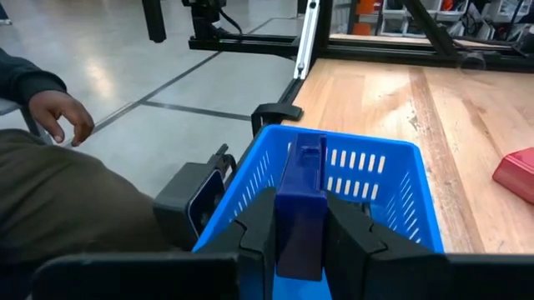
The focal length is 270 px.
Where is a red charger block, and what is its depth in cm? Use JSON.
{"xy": [514, 172], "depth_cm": 21.9}
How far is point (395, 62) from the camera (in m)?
0.476
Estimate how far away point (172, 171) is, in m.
1.460
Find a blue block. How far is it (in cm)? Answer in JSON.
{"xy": [301, 207], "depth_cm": 8.4}
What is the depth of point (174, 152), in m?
1.598
